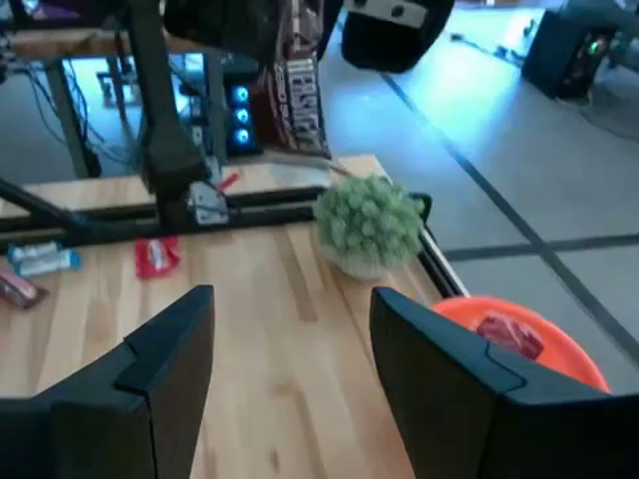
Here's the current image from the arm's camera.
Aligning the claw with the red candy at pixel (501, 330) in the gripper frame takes 234 millimeters to the right and 190 millimeters down.
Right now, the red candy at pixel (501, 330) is 413 millimeters from the gripper tips.
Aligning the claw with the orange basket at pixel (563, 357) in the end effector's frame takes 272 millimeters to the right and 192 millimeters down.
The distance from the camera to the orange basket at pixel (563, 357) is 401 millimeters.
